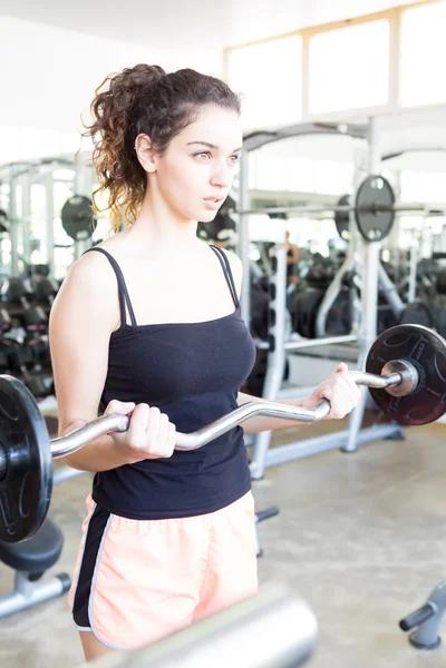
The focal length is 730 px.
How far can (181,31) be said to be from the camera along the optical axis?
20.6 feet

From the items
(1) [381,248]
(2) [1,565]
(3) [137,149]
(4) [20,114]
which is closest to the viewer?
(3) [137,149]

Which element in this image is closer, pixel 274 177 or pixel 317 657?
pixel 317 657

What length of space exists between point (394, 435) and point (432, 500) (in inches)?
39.2

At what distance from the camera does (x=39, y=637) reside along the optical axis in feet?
6.59

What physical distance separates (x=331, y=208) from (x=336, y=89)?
2.89m

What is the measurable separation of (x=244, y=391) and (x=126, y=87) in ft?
11.7

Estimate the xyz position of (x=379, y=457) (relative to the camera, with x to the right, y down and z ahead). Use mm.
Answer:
(804, 633, 3727)

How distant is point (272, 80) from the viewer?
22.0ft

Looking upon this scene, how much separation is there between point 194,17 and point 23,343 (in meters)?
3.33

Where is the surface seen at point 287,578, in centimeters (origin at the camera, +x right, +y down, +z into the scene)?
(21, 79, 234)

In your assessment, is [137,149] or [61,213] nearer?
[137,149]

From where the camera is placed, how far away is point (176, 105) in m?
0.95

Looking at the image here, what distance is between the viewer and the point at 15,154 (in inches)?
245

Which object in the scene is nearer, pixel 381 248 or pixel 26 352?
pixel 26 352

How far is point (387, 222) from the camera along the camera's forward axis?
12.4 ft

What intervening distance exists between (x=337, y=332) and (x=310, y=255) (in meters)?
1.36

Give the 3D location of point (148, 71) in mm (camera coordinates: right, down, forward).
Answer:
(-104, -368, 1017)

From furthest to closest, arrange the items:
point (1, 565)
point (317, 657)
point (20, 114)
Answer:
point (20, 114)
point (1, 565)
point (317, 657)

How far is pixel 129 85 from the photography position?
3.32 feet

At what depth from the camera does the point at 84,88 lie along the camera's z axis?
6430 mm

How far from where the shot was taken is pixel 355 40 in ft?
19.6

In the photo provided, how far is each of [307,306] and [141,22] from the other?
10.5ft
